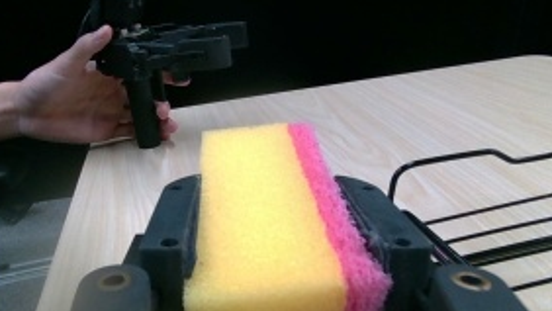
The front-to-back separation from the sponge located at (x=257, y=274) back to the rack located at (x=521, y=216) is 8.0 inches.
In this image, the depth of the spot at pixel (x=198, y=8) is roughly 43.4 inches.
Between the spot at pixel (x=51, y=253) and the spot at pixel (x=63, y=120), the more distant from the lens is the spot at pixel (x=51, y=253).
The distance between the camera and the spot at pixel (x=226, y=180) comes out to 4.1 inches.
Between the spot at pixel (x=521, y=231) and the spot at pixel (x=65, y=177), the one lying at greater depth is the spot at pixel (x=65, y=177).
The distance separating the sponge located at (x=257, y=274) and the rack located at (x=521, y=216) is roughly 10.0 inches.
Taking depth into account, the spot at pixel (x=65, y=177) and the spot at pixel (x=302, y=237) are 55.9 inches apart.
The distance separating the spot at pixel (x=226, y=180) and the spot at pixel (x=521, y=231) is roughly 8.8 inches.
